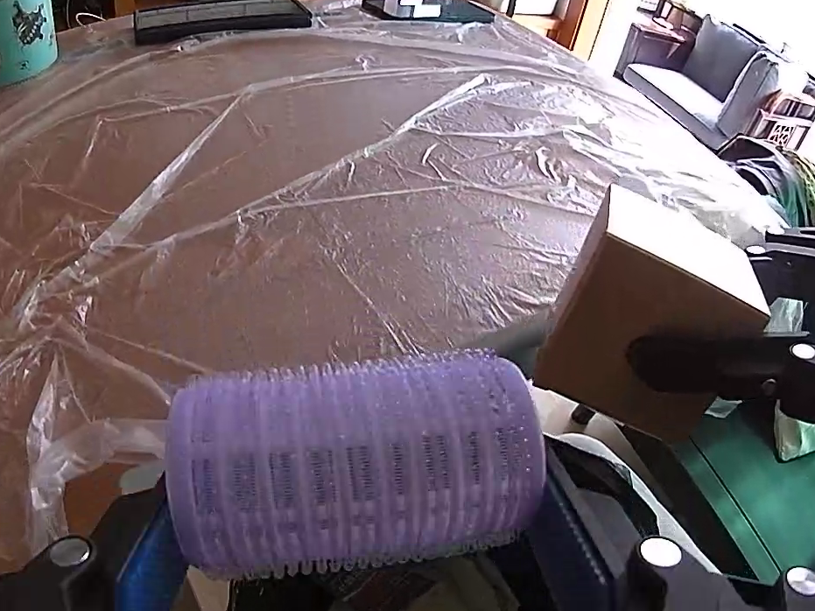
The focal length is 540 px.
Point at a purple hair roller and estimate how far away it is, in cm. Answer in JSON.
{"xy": [354, 464], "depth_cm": 8.7}
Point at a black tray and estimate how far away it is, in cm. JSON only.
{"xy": [223, 19], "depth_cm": 39.9}
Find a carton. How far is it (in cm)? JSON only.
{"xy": [639, 324], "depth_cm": 13.8}
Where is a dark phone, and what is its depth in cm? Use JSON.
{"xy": [426, 9], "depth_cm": 50.2}
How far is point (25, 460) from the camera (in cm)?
15.2
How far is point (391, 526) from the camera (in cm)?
8.6
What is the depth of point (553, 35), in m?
1.642
